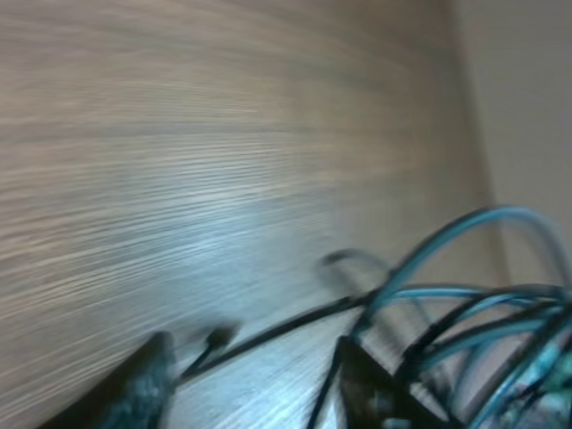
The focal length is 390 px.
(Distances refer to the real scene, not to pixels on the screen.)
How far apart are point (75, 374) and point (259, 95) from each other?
225mm

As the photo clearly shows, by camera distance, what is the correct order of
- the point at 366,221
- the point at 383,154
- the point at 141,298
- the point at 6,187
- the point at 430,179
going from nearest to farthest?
1. the point at 6,187
2. the point at 141,298
3. the point at 366,221
4. the point at 383,154
5. the point at 430,179

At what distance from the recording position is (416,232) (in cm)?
49.2

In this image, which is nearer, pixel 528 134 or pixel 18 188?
pixel 18 188

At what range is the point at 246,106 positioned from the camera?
0.949 feet

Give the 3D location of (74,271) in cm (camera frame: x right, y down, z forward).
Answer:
(-10.4, 2.8, 18.2)

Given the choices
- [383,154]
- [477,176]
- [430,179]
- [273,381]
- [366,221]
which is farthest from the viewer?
[477,176]

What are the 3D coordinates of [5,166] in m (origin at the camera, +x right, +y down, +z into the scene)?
(-0.127, -0.022, 0.165)

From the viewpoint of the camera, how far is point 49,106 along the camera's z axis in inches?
7.18

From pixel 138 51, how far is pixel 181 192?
8.8 centimetres

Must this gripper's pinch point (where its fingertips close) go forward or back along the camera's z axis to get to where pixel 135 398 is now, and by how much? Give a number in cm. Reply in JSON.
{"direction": "back", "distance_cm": 3.1}

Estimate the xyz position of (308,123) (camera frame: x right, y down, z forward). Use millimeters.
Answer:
(19, -81, 347)

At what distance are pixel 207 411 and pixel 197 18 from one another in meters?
0.258

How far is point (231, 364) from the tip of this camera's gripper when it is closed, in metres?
0.167

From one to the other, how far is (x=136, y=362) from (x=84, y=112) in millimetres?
167

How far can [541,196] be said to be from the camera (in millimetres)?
719

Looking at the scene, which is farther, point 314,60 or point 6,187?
point 314,60

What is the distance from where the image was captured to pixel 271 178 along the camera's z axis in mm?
300

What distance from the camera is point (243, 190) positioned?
0.904ft

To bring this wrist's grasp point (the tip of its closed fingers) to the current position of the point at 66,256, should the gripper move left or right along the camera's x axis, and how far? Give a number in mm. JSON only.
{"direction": "left", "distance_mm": 99}

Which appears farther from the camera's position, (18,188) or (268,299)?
(268,299)

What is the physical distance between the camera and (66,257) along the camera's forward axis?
0.180 meters

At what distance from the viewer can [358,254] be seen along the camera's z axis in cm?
38.1

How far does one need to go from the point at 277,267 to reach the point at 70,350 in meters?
0.152

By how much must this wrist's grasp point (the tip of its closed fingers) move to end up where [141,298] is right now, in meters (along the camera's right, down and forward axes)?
(-0.072, 0.012, 0.112)

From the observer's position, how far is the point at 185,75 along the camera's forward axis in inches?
9.82

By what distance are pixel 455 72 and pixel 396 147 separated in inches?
13.45
